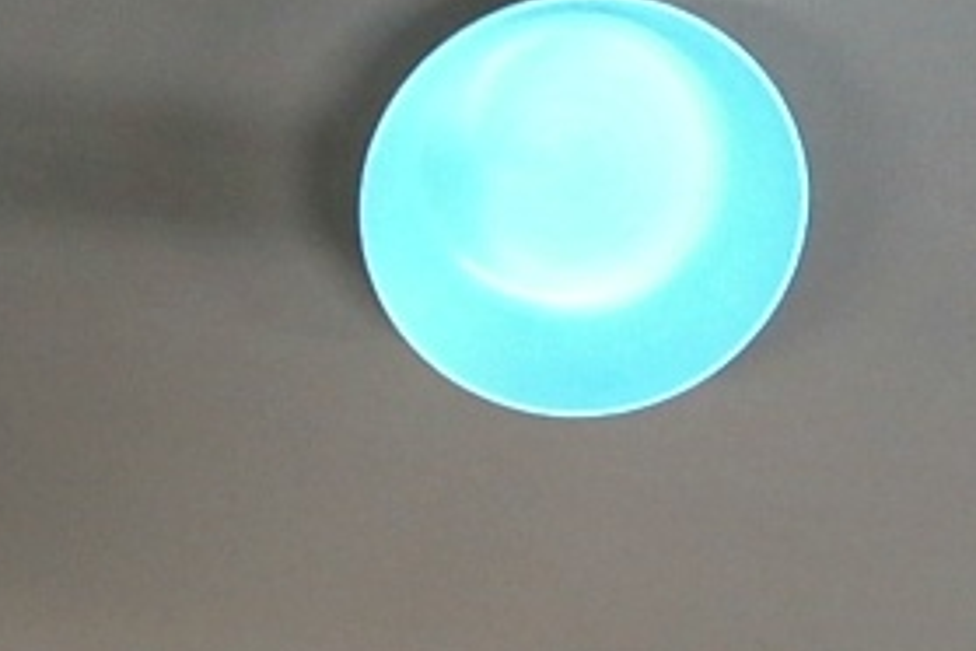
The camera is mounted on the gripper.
For a two-finger grasp, how wide is the blue bowl @ <582, 173>? Use centimeters. A rough figure will do. approximately 12 centimeters
